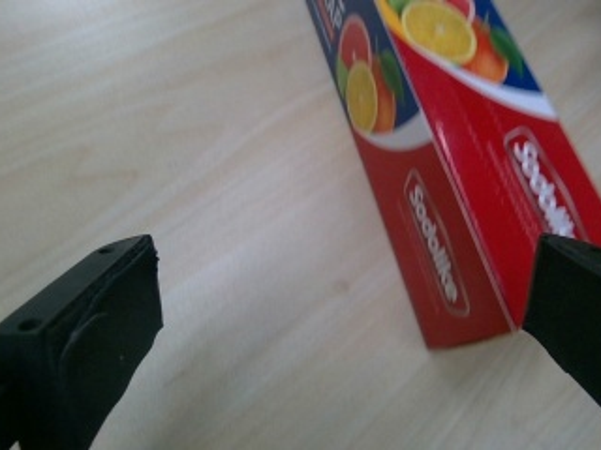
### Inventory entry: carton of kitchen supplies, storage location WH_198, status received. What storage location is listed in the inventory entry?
The storage location listed is WH_198.

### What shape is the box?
It is a long rectangular box.

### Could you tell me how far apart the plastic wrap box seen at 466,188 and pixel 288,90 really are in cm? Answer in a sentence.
Going straight from the plastic wrap box seen at 466,188 to pixel 288,90 covers 10.3 cm.

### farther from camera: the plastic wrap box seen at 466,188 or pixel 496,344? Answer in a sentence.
As for the plastic wrap box seen at 466,188 and pixel 496,344, the farther away is pixel 496,344.

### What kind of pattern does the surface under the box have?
Light wood grain

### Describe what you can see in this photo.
A mostly red box with blue areas, fruit pictures and white lettering lies on a pale surface that looks like wood. Two black gripper fingers reach in from the left and right edges. The picture is slightly blurry.

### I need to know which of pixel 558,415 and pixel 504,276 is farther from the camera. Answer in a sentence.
Of pixel 558,415 and pixel 504,276, the one farther from the camera is pixel 558,415.

